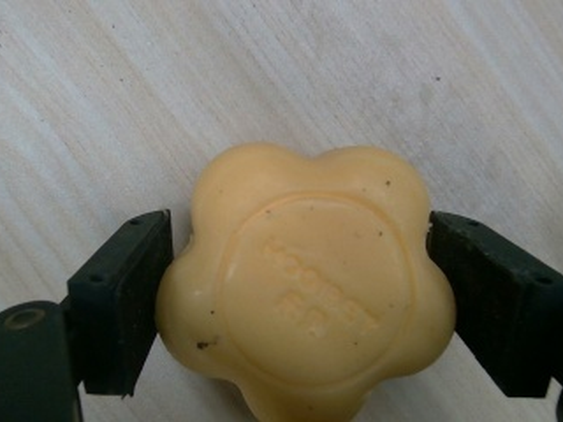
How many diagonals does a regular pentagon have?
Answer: A regular pentagon has five diagonals.
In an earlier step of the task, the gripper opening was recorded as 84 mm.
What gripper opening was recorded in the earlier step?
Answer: 84 mm
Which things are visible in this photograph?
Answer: A yellow, flower-shaped object resembling soap, two dark gripper fingers and a pale surface with a wood-like grain are visible.
Estimate the real-world distance between the point at x=458, y=99 and the soap at x=307, y=285. (in millimeters) Leave out the unit.
Answer: 79
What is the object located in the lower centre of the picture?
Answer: A yellow, flower-shaped object resembling soap
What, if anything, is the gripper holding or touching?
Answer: A yellow, flower-shaped object resembling soap
